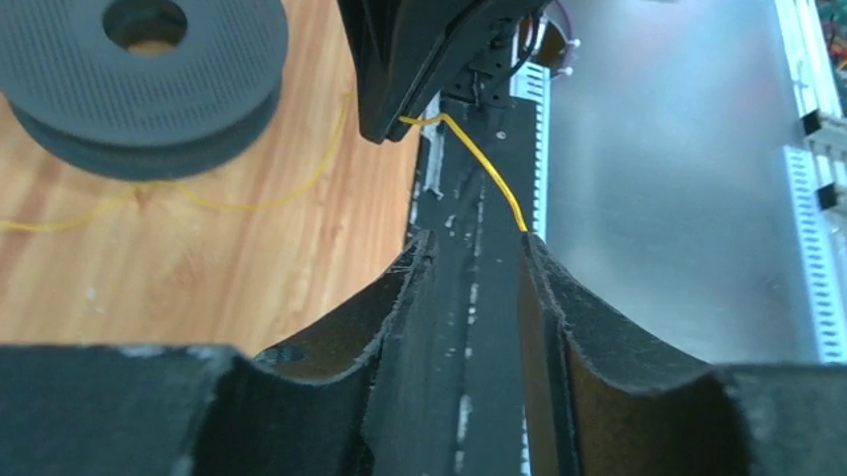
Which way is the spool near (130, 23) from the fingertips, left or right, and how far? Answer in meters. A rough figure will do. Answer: Left 0.27 m.
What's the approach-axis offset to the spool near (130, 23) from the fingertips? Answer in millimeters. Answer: 288 mm.
